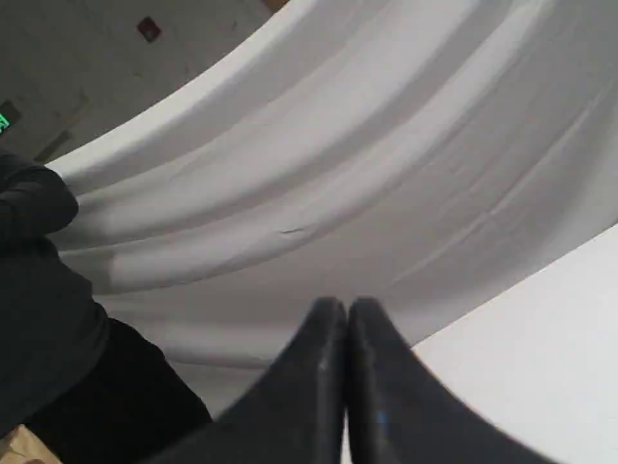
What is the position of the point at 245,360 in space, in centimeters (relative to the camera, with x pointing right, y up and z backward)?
(-13.9, -28.4, -133.3)

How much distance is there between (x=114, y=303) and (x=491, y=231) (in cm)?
84.4

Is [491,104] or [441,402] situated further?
[491,104]

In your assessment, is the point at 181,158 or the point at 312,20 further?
the point at 181,158

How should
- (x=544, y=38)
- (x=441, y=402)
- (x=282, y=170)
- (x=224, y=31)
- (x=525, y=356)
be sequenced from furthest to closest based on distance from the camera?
(x=224, y=31)
(x=282, y=170)
(x=544, y=38)
(x=525, y=356)
(x=441, y=402)

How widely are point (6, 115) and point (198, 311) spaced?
4444mm

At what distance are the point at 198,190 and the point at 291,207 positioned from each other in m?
0.193

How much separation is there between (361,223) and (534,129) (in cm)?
37.0

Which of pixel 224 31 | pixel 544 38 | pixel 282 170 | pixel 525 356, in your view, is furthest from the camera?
pixel 224 31

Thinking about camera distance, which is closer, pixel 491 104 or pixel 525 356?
pixel 525 356

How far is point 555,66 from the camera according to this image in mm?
990

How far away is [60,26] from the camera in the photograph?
4673 millimetres

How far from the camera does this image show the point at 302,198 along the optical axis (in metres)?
1.162

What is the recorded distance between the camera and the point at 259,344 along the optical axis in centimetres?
132.5

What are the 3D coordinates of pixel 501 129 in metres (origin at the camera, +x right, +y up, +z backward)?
(0.352, 0.188, -1.045)

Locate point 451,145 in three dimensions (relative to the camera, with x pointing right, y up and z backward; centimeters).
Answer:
(26.3, 15.9, -106.2)

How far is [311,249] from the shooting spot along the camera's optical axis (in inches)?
47.04

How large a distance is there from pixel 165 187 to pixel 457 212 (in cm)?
59.3

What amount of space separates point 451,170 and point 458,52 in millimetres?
216

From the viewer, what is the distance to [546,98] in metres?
1.018

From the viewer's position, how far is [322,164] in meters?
1.121

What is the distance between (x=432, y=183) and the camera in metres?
1.101

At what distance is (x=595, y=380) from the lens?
0.470 metres
